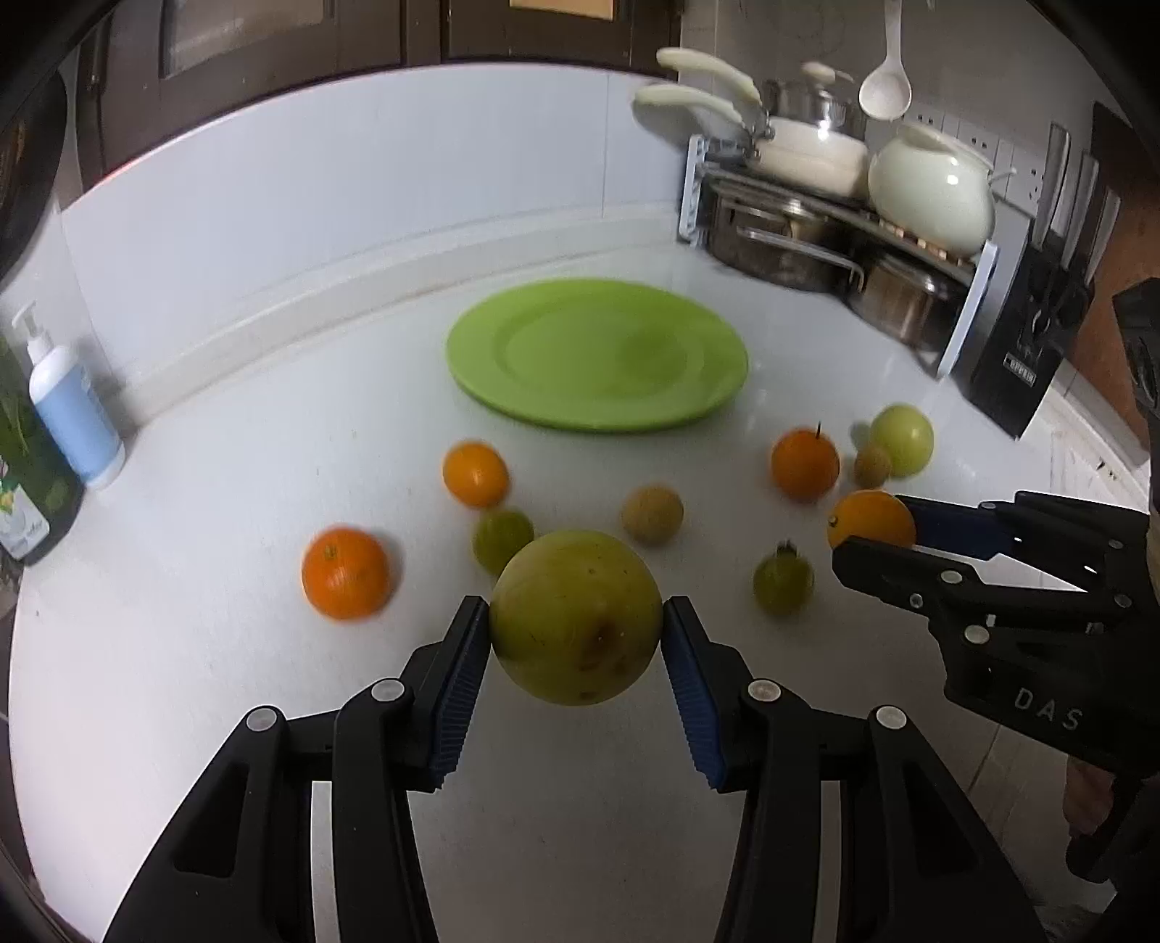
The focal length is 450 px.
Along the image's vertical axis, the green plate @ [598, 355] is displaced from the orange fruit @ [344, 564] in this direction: up.
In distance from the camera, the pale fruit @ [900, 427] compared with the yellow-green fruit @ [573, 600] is farther.
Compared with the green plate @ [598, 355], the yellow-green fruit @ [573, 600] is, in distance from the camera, closer.
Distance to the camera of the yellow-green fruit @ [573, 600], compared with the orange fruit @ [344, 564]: closer.
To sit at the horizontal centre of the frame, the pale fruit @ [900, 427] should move left.
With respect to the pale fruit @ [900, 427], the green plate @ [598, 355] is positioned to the left in the frame.
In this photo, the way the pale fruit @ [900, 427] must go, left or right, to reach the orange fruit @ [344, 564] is left.
